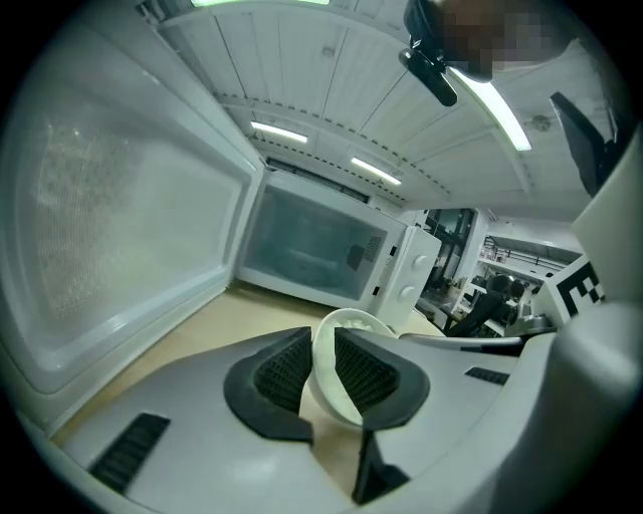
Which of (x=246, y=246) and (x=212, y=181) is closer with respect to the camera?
(x=212, y=181)

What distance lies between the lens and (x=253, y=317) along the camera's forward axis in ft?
0.774

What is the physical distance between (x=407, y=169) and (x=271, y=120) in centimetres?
312.3

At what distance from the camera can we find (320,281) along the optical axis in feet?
1.310

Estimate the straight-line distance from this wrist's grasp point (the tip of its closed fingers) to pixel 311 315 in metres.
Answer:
0.217

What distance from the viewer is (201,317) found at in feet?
0.593

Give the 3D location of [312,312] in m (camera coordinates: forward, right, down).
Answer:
(0.321, -0.022, 0.130)

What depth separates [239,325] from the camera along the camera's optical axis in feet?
0.676

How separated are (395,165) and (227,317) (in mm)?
3497

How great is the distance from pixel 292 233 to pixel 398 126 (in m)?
2.628

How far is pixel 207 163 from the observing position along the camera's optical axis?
12.4 cm

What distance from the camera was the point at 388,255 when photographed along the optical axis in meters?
0.336

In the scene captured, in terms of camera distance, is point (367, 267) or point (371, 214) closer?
point (371, 214)

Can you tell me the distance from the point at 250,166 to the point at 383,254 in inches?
12.32

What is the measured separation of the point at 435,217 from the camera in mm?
4753

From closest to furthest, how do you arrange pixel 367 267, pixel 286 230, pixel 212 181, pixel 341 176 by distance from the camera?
1. pixel 212 181
2. pixel 367 267
3. pixel 286 230
4. pixel 341 176

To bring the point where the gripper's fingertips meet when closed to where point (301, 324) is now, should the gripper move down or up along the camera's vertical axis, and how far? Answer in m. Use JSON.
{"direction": "down", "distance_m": 0.081}

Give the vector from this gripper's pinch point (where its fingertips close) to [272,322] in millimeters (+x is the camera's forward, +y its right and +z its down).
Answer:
(135, -96, 67)

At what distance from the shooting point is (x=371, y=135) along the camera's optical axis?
2.281 meters

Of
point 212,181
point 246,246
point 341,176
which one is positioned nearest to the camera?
point 212,181

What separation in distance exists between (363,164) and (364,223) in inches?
126.17

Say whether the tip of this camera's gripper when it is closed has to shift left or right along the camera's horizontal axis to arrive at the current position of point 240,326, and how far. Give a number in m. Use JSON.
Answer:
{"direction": "left", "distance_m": 0.135}

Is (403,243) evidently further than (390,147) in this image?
No

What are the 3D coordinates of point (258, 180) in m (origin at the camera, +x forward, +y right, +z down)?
(0.242, -0.114, -0.131)

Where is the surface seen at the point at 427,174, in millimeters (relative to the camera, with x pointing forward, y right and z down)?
(2679, 2250, -1724)

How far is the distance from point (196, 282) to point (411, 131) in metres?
2.955

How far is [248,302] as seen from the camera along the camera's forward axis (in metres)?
0.268
